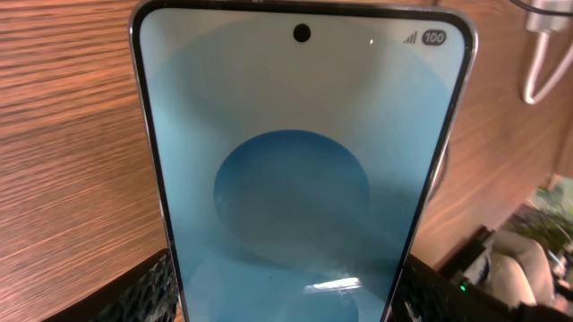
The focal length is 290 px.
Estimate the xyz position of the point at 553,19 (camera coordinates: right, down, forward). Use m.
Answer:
(0.296, -0.158, 0.319)

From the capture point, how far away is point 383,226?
0.255ft

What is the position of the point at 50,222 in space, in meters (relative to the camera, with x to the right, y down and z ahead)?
(-0.098, 0.025, 0.119)

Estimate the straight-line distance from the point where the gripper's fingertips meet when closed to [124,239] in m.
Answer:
0.09

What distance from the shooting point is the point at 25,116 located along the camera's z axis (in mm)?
104

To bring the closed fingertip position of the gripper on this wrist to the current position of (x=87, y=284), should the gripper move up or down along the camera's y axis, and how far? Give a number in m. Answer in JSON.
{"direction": "down", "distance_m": 0.024}

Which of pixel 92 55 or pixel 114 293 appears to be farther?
pixel 92 55

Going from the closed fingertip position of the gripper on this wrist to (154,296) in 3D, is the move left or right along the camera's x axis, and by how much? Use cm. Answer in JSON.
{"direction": "left", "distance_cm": 3.6}

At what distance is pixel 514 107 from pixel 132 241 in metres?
0.48

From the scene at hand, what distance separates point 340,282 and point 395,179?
36 mm

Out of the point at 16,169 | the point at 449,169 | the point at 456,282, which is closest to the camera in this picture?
the point at 16,169

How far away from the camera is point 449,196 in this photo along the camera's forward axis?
361mm

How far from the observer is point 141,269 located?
0.08 meters

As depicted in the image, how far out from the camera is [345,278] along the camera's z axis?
0.09 metres

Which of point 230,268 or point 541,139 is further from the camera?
point 541,139

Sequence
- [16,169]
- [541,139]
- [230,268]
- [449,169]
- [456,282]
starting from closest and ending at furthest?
[230,268] → [16,169] → [449,169] → [456,282] → [541,139]

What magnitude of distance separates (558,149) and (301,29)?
0.85m

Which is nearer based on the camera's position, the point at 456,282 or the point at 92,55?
the point at 92,55

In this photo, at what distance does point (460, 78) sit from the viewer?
0.201ft

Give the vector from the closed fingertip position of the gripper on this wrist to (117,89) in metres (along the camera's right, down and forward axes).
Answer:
(-0.068, -0.063, 0.023)

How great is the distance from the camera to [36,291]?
124mm

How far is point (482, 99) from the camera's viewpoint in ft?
1.07

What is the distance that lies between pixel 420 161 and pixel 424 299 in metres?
0.04

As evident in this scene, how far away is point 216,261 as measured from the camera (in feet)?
0.27

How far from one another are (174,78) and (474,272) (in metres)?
0.53

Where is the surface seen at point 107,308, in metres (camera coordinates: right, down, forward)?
(-0.038, 0.031, 0.061)

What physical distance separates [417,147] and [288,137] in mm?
30
